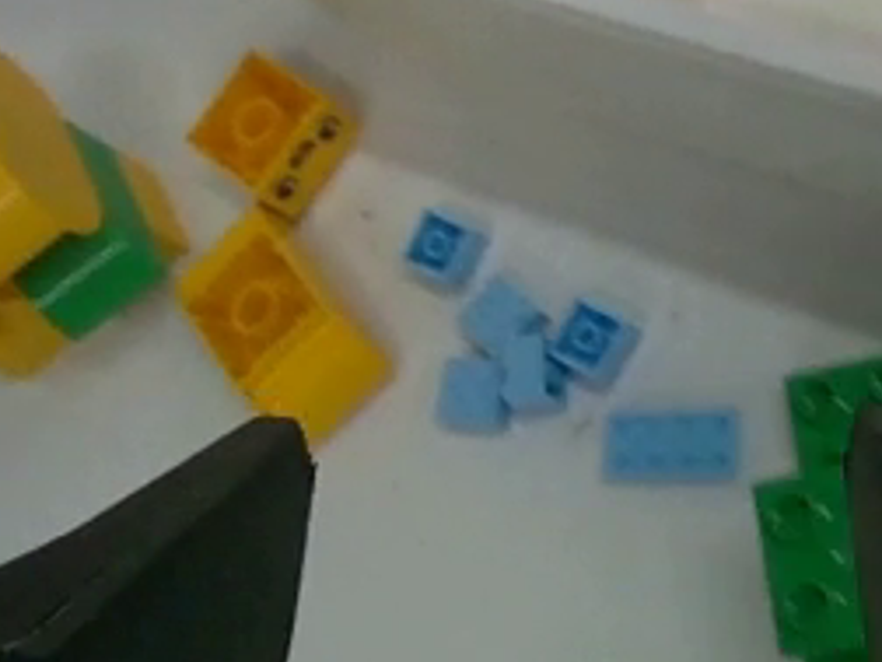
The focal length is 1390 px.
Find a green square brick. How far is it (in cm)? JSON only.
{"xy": [99, 271], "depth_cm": 35.2}
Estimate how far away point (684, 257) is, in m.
0.333
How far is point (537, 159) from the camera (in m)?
0.356
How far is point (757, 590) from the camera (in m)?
0.303
